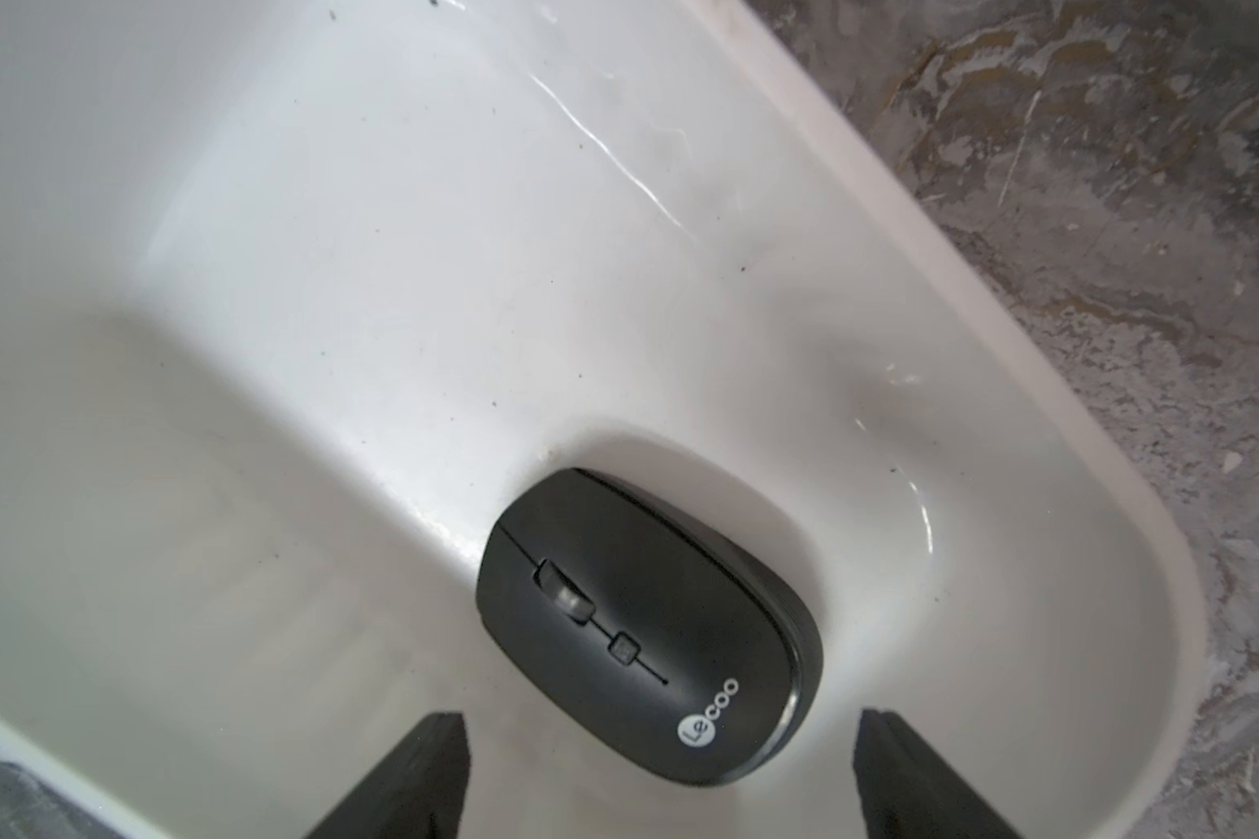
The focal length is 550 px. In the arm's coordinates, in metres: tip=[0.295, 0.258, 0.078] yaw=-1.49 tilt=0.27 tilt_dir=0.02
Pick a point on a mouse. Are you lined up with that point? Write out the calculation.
Mouse: at (645, 621)
Where the gripper would land: (666, 610)
Offset right in the image ≈ -0.005 m
Offset up in the image ≈ -0.003 m
Image right, in the arm's axes = (cos(yaw), sin(yaw)) = (cos(-1.49), sin(-1.49)) = (0.081, -0.997)
Image up, in the arm's axes = (-sin(yaw), cos(yaw)) = (0.997, 0.081)
Move = offset right × image right + offset up × image up = -0.005 × (0.081, -0.997) + (-0.003) × (0.997, 0.081) = (-0.003, 0.005) m
Goal = tip + move = (0.295, 0.258) + (-0.003, 0.005) = (0.292, 0.263) m
Distance to move = √((-0.003)² + 0.005²) = 0.006 m
Lined up (within 0.02 m)? 0.006 < 0.02, so yes
